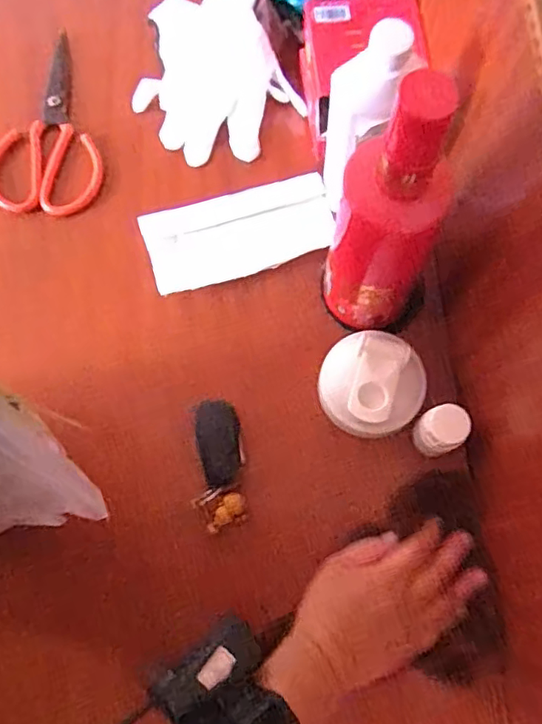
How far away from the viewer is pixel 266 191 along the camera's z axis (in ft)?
1.806

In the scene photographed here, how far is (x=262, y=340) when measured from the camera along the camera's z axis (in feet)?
1.675

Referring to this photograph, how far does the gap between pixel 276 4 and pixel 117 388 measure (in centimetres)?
40.0

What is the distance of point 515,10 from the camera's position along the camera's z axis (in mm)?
351

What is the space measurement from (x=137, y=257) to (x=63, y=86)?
203mm

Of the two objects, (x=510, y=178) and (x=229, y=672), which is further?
(x=510, y=178)

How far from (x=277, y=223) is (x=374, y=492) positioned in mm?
260

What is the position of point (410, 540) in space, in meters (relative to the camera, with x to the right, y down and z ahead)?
(0.110, 0.140, 0.440)

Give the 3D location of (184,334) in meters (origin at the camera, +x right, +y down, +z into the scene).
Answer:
(-0.074, -0.023, 0.510)

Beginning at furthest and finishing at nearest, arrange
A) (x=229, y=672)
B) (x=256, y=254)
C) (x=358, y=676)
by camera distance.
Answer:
(x=256, y=254) > (x=358, y=676) > (x=229, y=672)

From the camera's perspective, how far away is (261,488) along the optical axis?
0.496m

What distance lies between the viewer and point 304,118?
0.575 m

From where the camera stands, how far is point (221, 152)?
568mm

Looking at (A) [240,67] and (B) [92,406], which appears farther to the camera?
(A) [240,67]

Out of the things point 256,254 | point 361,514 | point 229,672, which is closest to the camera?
point 229,672

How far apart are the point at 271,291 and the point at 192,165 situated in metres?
0.157

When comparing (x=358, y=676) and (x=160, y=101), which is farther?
(x=160, y=101)

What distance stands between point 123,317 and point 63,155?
0.176 m

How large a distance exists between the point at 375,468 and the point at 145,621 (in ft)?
0.743

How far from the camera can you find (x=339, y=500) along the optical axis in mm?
485

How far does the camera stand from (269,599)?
463 mm

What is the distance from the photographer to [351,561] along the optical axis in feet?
1.428

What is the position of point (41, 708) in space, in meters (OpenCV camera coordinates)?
(-0.171, 0.259, 0.436)
